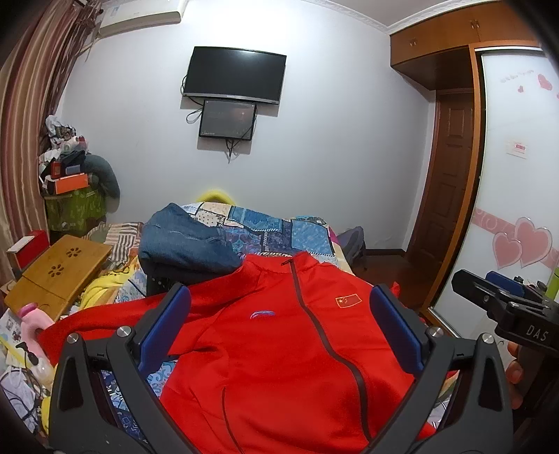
Prompt: Camera-wise, the red zip jacket seen at (x=280, y=349) or point (x=243, y=268), which is closer?
Response: The red zip jacket seen at (x=280, y=349)

Prompt: Point (x=189, y=187) and point (x=309, y=263): which of them is farther from the lens?
Response: Point (x=189, y=187)

Prompt: I want to know how far the red zip jacket seen at (x=280, y=349) is from point (x=309, y=263).
Response: 12.0 inches

Prompt: Compute the depth of point (x=154, y=338) in camera coordinates.
Response: 2.8 inches

Prompt: How far away from the viewer does point (x=461, y=198) sit?
Response: 56.0 inches

Prompt: Looking at this photo, what's the depth of point (x=224, y=147)?
Response: 57.3 inches

Prompt: Give the depth of point (x=208, y=174) relative to the camera.
Response: 59.0 inches

